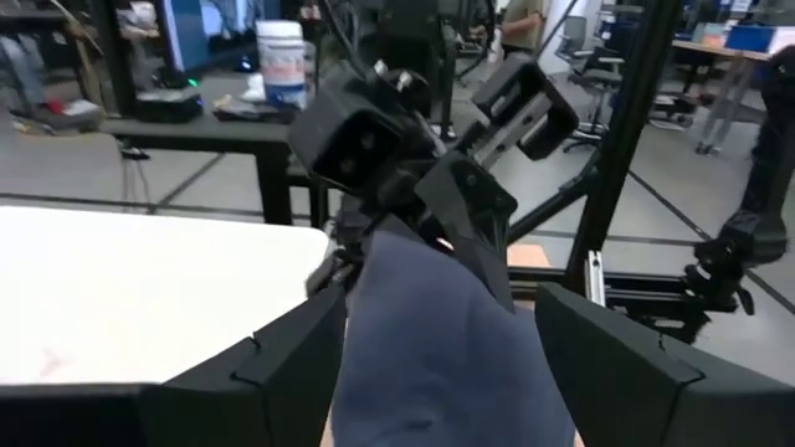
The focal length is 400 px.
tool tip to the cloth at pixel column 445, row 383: 2.0 inches
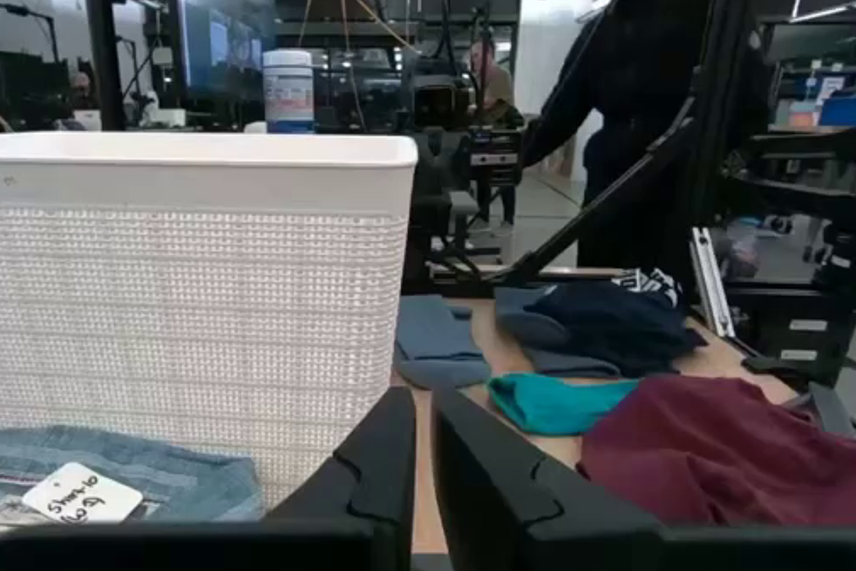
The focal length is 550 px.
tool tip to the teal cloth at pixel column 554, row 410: 14.7 inches
